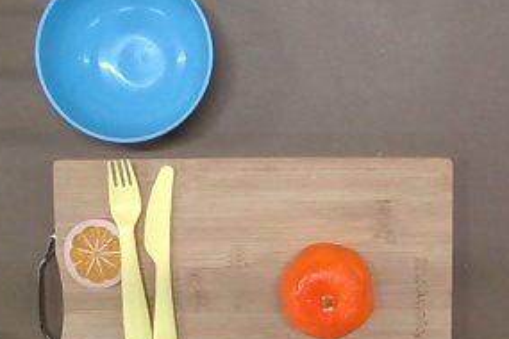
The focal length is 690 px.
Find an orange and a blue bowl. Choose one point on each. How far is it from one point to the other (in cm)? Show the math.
Orange: at (325, 288), depth ≈ 52.0 cm
Blue bowl: at (124, 47), depth ≈ 56.1 cm
Difference across the image ≈ 24.9 cm
Depth difference = 56.1 − 52.0 = 4.1 cm
Distance = √(difference across the image² + depth difference²) = √(24.9² + 4.1²) = 25.2 cm
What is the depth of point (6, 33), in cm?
57.2
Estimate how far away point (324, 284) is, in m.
0.52
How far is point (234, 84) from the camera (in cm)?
57.7
